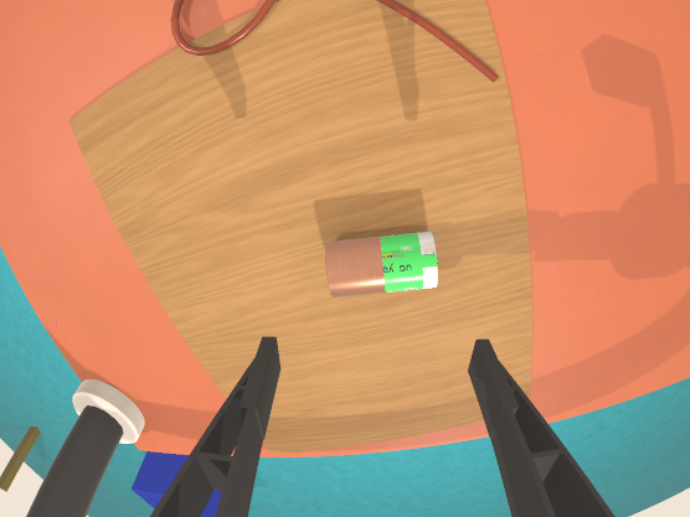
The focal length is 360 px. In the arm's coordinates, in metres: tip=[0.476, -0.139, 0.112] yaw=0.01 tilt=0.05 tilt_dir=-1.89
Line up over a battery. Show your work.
Battery: pixel (381, 264)
Where the gripper would land: (373, 278)
Offset right in the picture ≈ 0.004 m
Offset up in the picture ≈ 0.008 m
Picture right, in the arm's axes = (cos(yaw), sin(yaw)) = (cos(0.01), sin(0.01)) = (1.000, 0.010)
Picture up, in the arm's axes = (-sin(yaw), cos(yaw)) = (-0.010, 1.000)
Move = offset right · picture right + offset up · picture up = 0.004 · (1.000, 0.010) + 0.008 · (-0.010, 1.000) = (0.004, 0.008) m
Target = tip + move = (0.476, -0.139) + (0.004, 0.008) = (0.480, -0.131) m
Length of the move = √(0.004² + 0.008²) = 0.009 m
Lined up already (within 0.02 m)? 0.009 < 0.02, so yes
